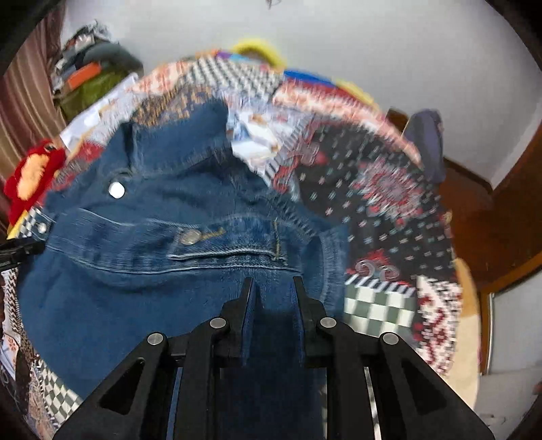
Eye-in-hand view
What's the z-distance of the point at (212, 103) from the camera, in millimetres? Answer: 192
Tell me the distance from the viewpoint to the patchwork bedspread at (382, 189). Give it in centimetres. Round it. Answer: 23
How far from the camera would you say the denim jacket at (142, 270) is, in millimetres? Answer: 135
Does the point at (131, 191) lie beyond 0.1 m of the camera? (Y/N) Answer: Y
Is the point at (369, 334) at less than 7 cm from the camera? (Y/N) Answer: N
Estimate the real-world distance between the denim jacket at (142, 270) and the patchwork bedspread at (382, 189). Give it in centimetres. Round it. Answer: 27
